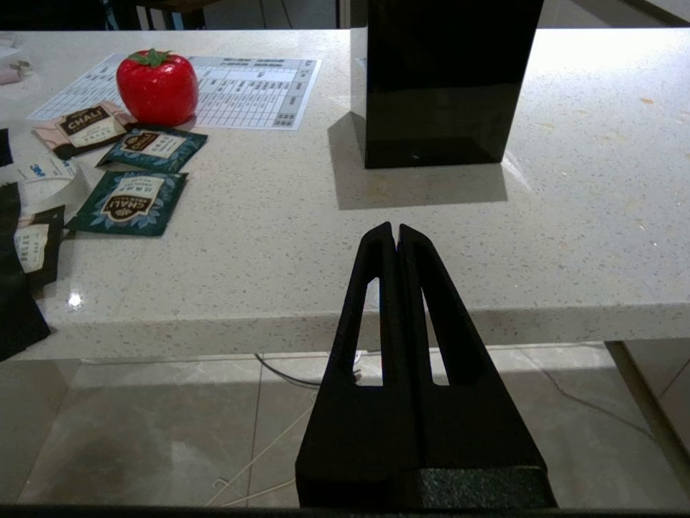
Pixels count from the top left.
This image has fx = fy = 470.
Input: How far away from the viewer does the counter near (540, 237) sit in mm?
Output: 371 mm
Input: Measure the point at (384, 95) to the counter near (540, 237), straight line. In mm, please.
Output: 179 mm
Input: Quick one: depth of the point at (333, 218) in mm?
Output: 393 mm
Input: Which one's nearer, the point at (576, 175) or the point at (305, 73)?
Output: the point at (576, 175)
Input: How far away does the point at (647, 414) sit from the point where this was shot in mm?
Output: 1094 mm
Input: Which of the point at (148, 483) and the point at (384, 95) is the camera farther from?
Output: the point at (148, 483)
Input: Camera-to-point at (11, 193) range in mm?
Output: 410 mm
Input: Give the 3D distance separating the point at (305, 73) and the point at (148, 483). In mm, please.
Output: 1006 mm
